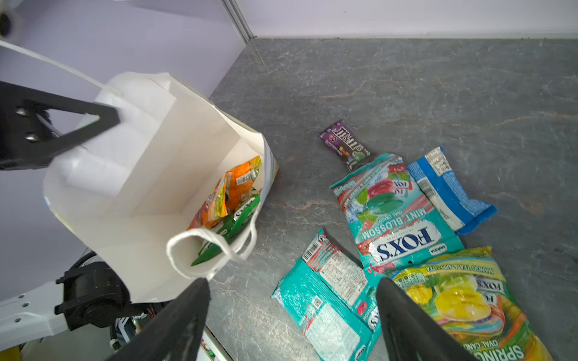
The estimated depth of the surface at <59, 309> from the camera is 300 mm.
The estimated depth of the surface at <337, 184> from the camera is 362 mm.
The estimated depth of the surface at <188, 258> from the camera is 309 mm.
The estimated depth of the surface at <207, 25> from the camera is 653 mm.
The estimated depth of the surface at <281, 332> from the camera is 320 mm.
